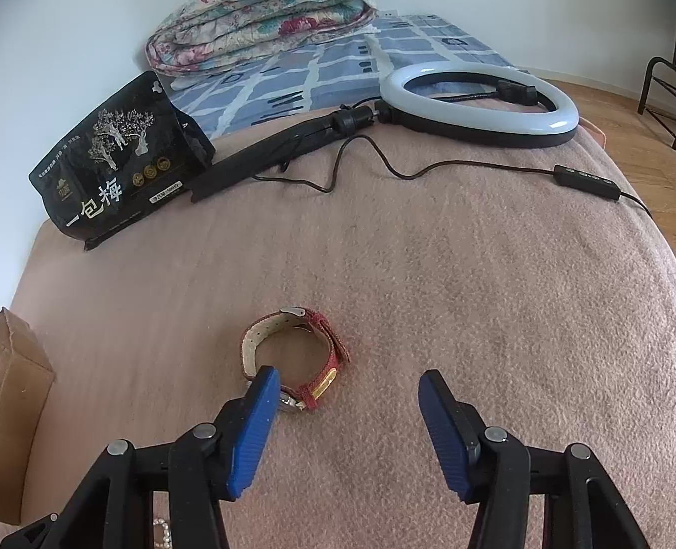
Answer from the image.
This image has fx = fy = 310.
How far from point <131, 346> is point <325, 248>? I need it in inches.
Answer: 7.1 inches.
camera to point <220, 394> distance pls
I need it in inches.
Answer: 6.8 inches.
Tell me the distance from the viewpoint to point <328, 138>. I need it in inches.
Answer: 11.7 inches.
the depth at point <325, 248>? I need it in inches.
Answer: 8.7 inches.
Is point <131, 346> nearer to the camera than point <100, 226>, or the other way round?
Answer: Point <131, 346>.
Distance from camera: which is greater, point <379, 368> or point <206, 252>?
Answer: Point <206, 252>.
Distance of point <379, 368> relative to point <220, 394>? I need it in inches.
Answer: 3.9 inches.
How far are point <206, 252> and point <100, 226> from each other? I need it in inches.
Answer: 8.2 inches.
